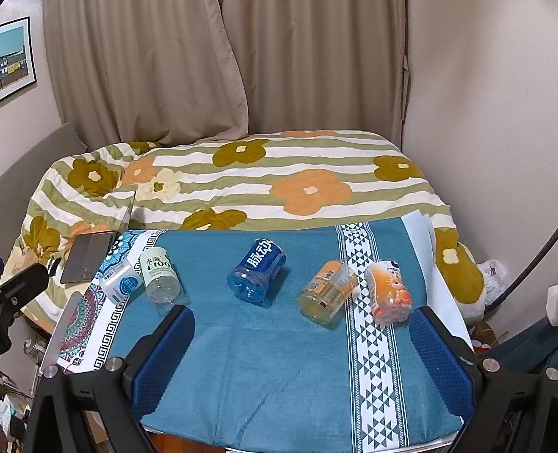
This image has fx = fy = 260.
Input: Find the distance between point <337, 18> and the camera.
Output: 1028 mm
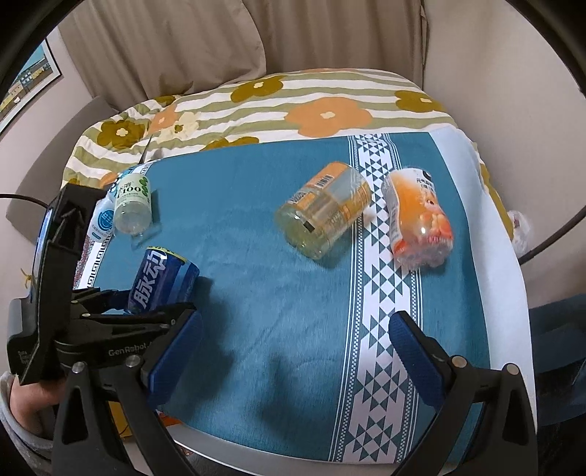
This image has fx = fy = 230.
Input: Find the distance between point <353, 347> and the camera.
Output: 176 mm
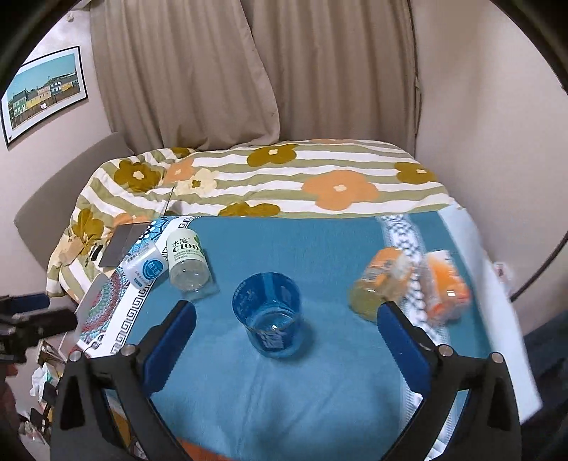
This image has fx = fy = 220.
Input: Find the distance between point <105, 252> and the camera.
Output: 651 mm
